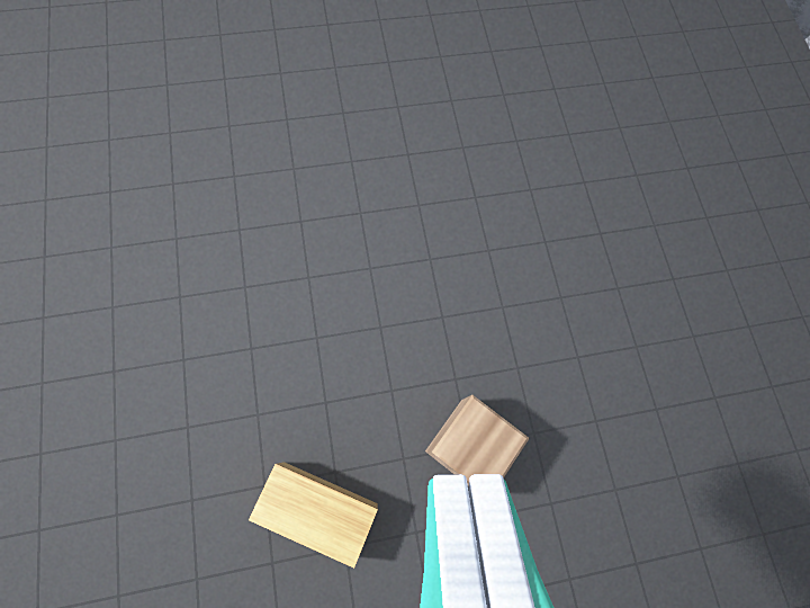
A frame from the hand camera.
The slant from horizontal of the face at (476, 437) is 0 deg.
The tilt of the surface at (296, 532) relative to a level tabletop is 0 deg.
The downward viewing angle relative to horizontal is 73 deg.
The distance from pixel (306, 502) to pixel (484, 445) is 93 millimetres.
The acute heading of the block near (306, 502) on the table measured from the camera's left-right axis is 23 deg.
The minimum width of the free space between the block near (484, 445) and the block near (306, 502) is 38 millimetres.
